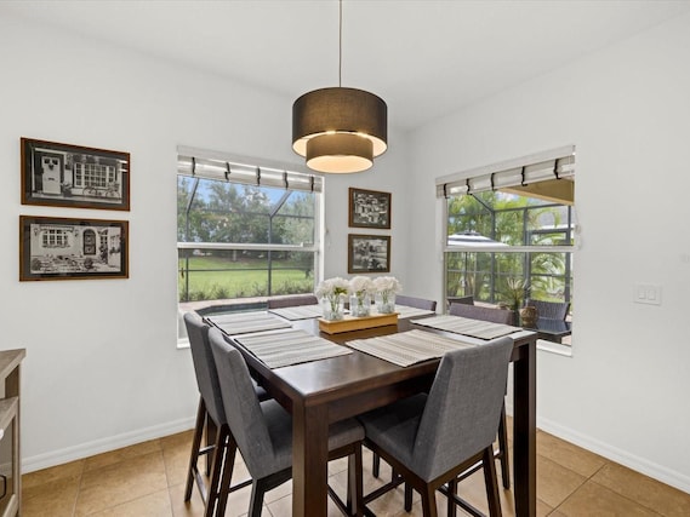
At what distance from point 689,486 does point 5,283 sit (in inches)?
154

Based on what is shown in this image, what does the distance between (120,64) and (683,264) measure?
3.56m

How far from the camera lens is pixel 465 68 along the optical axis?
8.23 ft

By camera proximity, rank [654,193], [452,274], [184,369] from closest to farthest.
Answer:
[654,193] < [184,369] < [452,274]

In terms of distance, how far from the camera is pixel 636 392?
214 cm

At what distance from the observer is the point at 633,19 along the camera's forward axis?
6.60ft

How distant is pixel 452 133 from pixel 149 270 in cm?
276

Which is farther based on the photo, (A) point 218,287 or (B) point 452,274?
(B) point 452,274

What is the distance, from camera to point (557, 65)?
2.47m

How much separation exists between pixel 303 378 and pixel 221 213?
76.2 inches

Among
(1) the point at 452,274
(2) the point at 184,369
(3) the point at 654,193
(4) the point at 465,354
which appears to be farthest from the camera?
(1) the point at 452,274

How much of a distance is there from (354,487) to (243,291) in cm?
174

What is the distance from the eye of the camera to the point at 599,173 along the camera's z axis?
7.50 ft

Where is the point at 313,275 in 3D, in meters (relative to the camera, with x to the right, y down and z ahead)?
(-0.29, 0.16, 3.20)

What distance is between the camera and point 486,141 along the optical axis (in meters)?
2.94

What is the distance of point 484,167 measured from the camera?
2962mm

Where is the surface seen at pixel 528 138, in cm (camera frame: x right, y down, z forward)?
(138, -91, 267)

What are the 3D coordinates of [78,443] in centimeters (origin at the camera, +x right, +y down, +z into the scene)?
(-163, 113, 211)

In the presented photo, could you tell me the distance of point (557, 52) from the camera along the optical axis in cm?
231

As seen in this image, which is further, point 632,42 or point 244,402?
point 632,42

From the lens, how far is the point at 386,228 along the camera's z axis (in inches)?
140

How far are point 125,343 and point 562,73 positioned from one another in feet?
11.4
